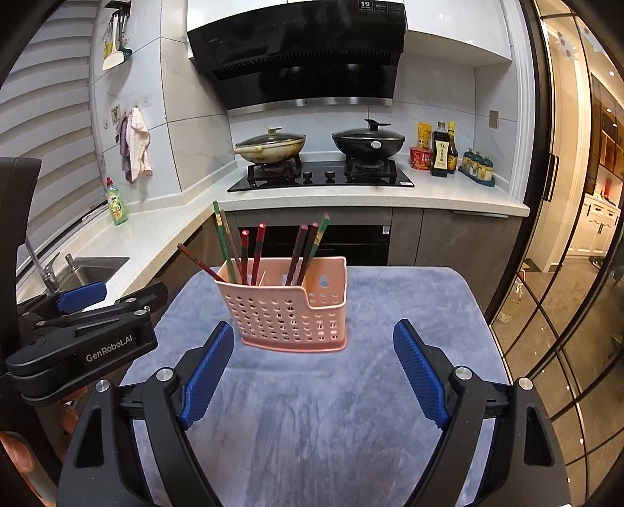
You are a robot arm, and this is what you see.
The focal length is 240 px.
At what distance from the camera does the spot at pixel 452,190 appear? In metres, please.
Close to 0.834 m.
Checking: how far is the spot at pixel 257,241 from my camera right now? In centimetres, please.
Its depth is about 26.6 cm.
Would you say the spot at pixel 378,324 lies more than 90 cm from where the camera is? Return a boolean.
false
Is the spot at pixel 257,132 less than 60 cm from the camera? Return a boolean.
false
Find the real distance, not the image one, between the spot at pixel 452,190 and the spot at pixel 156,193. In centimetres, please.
The distance is about 125.1 cm.
